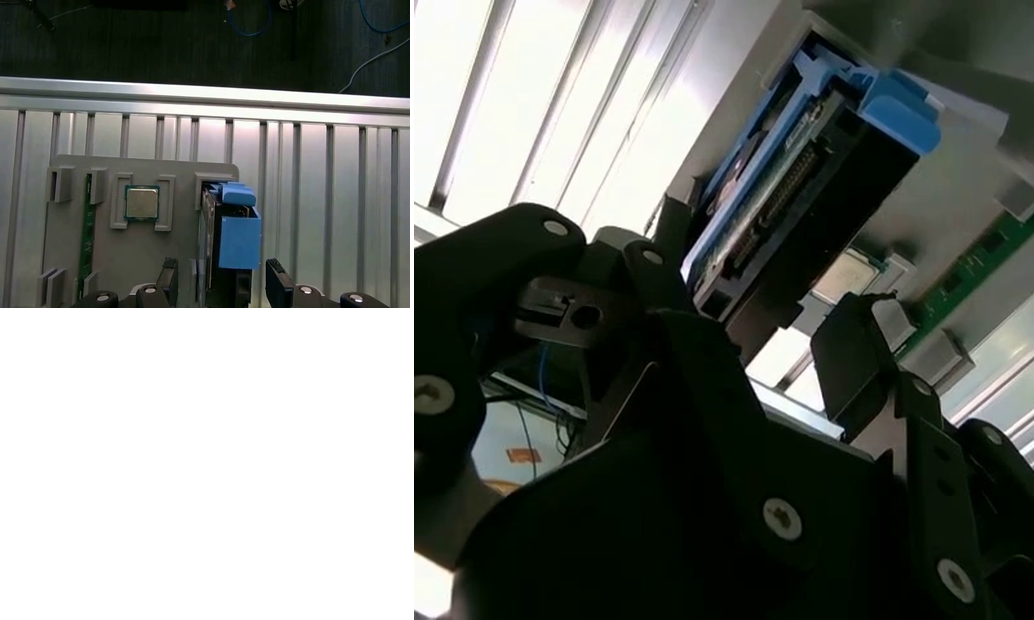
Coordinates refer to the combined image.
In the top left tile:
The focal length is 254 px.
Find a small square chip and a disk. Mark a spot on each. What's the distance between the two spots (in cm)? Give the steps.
Small square chip: at (142, 203), depth: about 26.4 cm
Disk: at (238, 237), depth: about 12.9 cm
Difference across the image: about 8.3 cm
Depth difference = 26.4 - 12.9 = 13.5 cm
Straight-line distance = sqrt(difference across the image^2 + depth difference^2) = sqrt(8.3^2 + 13.5^2) = 15.8 cm
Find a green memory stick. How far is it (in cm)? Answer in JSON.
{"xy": [83, 237], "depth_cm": 25.2}
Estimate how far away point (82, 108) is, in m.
0.29
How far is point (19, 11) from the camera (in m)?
1.08
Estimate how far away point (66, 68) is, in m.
1.07
